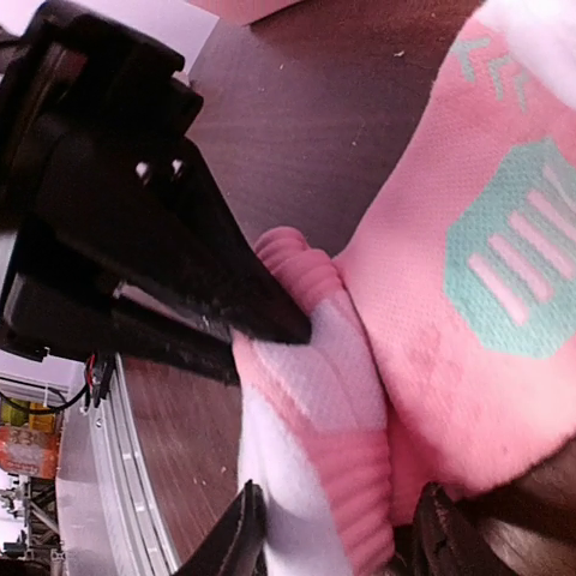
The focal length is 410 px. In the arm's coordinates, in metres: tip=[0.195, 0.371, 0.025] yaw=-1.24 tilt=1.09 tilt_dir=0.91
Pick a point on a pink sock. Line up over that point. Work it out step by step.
Pink sock: pixel (315, 444)
Where the gripper would land: (342, 503)
Gap right in the picture: about 0.007 m (measured parallel to the ground, though from here the point appears left of the landing spot)
Gap up in the picture: about 0.014 m
Picture right, in the arm's axes = (cos(yaw), sin(yaw)) = (cos(-1.24), sin(-1.24)) = (0.325, -0.946)
Picture up, in the arm's axes = (-sin(yaw), cos(yaw)) = (0.946, 0.325)
Move = gap right * picture right + gap up * picture up = 0.007 * (0.325, -0.946) + 0.014 * (0.946, 0.325) = (0.016, -0.002) m
Goal = tip + move = (0.195, 0.371) + (0.016, -0.002) = (0.211, 0.369) m
Length of the move = sqrt(0.016^2 + (-0.002)^2) = 0.016 m
Lined up already (within 0.02 m)? 0.016 < 0.02, so yes
